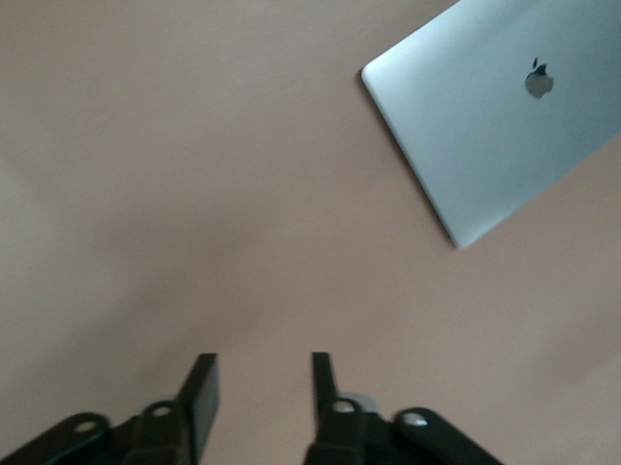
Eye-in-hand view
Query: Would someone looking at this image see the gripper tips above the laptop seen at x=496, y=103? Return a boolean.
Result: False.
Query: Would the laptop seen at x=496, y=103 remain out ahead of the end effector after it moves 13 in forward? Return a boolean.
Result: false
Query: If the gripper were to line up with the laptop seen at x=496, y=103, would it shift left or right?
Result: Right for the laptop seen at x=496, y=103.
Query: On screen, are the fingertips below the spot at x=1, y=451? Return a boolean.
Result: False.
